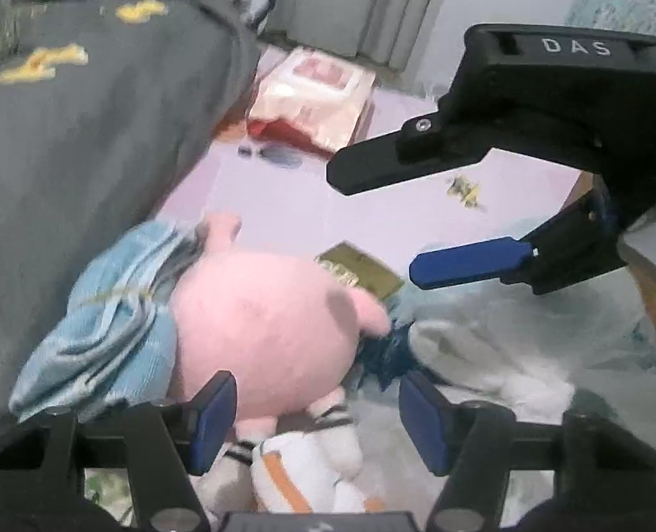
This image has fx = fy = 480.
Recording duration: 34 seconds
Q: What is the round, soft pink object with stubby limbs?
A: A plush toy.
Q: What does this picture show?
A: Black gripper fingers with blue pads are near a pink plush toy, surrounded by folded fabric, packets and other clutter on a pale pink surface.
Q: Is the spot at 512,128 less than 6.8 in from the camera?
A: Yes.
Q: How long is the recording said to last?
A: 34 seconds.
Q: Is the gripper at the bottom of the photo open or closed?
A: It is open.
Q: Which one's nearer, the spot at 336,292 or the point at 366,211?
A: Looks like the spot at 336,292.
